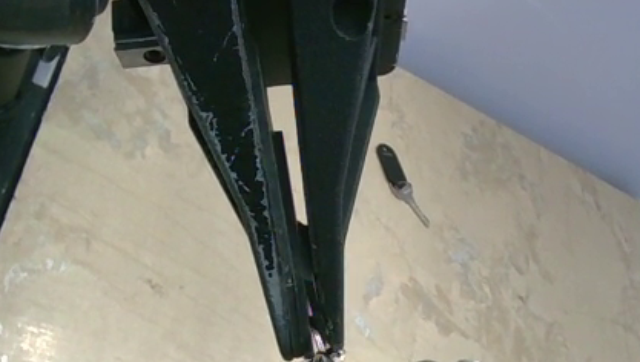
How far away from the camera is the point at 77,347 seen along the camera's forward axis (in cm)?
37.3

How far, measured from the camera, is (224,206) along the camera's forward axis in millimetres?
489

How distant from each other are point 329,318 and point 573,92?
70.0 cm

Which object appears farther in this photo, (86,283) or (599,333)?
(599,333)

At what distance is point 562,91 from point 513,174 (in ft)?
0.418

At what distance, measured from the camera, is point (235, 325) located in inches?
17.08

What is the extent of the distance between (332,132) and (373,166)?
46.7 cm

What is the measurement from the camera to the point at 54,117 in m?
0.457

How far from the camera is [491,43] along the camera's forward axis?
730 millimetres

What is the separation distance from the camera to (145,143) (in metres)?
0.483

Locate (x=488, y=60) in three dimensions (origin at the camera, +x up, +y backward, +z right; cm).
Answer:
(13.1, -74.6, 18.7)

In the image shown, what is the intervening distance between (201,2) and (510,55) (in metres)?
0.662

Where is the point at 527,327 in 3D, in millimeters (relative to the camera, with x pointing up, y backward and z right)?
(-135, -592, 191)

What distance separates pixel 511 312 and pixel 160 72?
0.363 m

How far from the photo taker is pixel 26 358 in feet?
1.170

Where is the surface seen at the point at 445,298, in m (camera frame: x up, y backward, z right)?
(-0.100, -0.556, 0.107)

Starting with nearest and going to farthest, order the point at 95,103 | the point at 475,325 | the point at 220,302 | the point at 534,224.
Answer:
the point at 220,302 → the point at 95,103 → the point at 475,325 → the point at 534,224

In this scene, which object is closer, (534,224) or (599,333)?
(599,333)

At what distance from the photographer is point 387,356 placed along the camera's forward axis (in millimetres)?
486

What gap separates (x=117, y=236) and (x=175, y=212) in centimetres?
4.7

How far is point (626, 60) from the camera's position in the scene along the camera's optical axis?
0.740 meters

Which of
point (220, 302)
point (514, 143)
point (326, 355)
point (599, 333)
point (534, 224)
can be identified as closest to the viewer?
point (326, 355)

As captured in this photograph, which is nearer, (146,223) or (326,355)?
(326,355)
